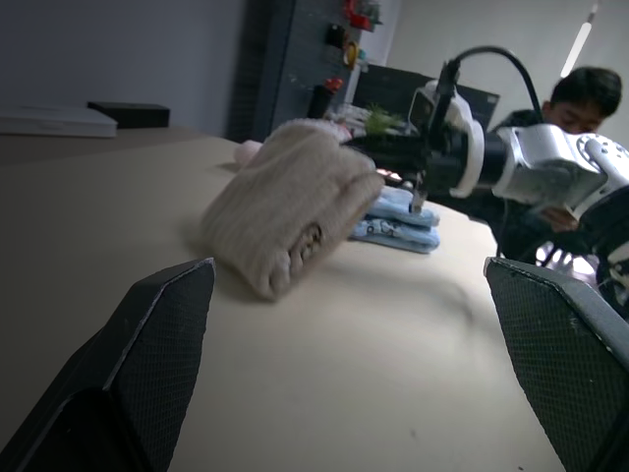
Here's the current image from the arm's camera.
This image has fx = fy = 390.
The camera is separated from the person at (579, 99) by 102.4cm.
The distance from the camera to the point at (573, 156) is 30.9cm.
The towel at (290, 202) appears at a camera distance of 29.8cm.
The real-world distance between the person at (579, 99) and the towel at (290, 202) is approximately 108.6cm.
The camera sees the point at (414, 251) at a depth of 48.4cm.
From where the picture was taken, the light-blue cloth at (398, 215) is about 47.2cm away.
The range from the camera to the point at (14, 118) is 50.5cm.
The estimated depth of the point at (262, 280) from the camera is 28.8cm.
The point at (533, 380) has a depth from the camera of 7.8cm.
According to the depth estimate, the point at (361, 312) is 31.1cm from the camera.
